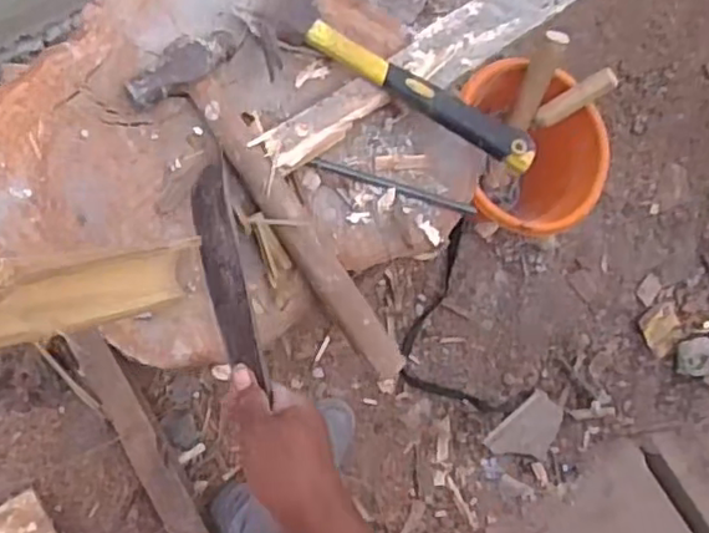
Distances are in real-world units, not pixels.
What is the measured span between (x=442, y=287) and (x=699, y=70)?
56.1 cm

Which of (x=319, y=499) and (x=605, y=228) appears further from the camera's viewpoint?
(x=605, y=228)

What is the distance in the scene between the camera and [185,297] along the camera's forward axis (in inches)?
24.69

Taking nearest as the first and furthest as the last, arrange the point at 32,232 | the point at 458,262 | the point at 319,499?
the point at 319,499 → the point at 32,232 → the point at 458,262

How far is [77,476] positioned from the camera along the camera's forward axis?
3.580ft

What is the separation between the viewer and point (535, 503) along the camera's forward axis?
4.403 ft

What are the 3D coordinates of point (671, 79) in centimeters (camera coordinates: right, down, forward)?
(52.0, -31.0, 135.7)

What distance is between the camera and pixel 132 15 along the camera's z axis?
2.031 ft

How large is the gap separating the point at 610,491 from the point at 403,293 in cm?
53.0

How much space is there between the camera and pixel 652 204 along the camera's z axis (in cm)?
136.9

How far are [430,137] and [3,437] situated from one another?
2.599 ft

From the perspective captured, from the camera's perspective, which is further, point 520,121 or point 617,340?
point 617,340

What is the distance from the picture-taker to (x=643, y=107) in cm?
135.3

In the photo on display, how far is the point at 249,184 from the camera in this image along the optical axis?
2.052 feet

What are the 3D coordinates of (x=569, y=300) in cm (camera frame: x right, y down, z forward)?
(35.9, 6.1, 134.0)

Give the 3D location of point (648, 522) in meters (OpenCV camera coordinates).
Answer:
(0.516, 0.457, 1.400)

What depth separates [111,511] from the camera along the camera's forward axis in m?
1.100

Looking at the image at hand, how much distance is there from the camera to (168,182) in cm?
62.8

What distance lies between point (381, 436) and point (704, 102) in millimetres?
775

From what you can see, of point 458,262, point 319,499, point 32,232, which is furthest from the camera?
point 458,262

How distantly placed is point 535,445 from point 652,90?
2.071 feet

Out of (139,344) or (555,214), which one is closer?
(139,344)

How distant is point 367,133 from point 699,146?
2.911 ft
